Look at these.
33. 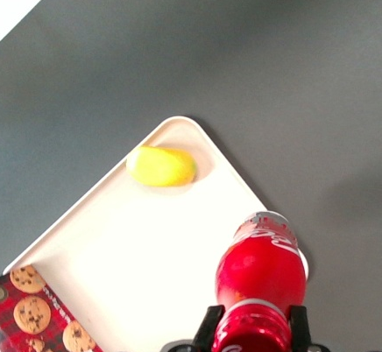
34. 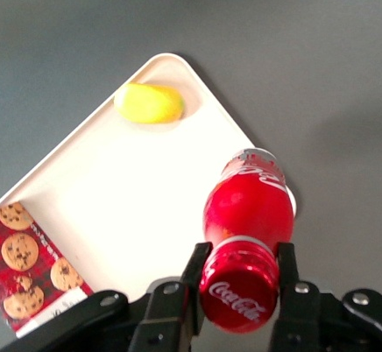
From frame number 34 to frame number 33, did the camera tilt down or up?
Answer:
up
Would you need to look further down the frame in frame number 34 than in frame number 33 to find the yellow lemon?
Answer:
no
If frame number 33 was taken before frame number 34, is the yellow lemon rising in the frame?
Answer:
yes
